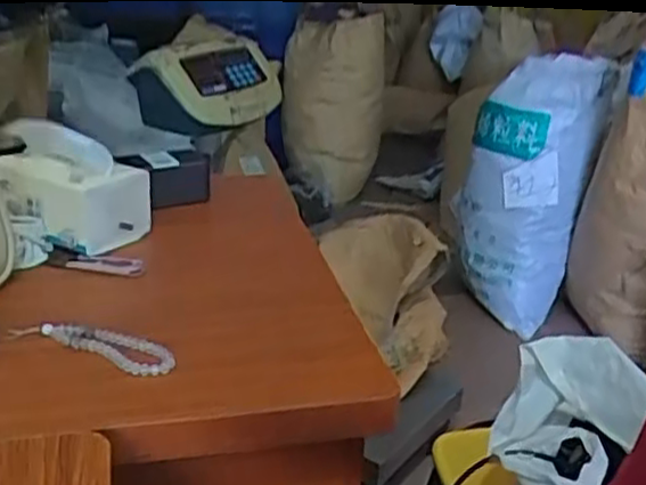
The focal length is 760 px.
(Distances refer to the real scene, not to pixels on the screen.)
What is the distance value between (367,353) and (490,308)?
4.087ft

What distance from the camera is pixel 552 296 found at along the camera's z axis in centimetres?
172.3

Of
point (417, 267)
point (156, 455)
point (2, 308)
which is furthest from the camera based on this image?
point (417, 267)

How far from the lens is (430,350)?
4.528 feet

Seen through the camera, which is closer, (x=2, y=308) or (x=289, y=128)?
(x=2, y=308)

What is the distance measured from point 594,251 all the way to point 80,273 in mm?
1242

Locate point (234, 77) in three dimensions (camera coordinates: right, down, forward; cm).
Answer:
(-14.1, -26.2, 120.5)

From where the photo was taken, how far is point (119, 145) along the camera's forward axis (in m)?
1.897

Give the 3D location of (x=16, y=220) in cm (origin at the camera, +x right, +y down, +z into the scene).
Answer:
(-28.4, -2.0, 70.5)

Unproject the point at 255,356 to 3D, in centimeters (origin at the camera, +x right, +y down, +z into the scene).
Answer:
(-4.9, 8.3, 55.3)

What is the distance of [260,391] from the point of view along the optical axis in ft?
1.766

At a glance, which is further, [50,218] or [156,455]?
[50,218]

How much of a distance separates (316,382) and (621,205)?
1.188 metres

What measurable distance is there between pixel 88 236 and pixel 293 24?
66.66 inches

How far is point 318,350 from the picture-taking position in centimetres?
57.7

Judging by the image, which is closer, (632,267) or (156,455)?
(156,455)

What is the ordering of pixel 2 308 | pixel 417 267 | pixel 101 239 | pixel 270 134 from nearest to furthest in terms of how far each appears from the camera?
pixel 2 308 → pixel 101 239 → pixel 417 267 → pixel 270 134

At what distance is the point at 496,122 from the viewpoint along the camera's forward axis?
1.649 metres

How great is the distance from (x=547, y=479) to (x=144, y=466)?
0.362 m

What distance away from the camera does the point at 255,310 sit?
0.602 metres

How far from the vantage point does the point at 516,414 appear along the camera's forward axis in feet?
2.588

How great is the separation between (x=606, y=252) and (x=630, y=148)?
0.746 ft

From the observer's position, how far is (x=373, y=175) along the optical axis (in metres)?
2.441
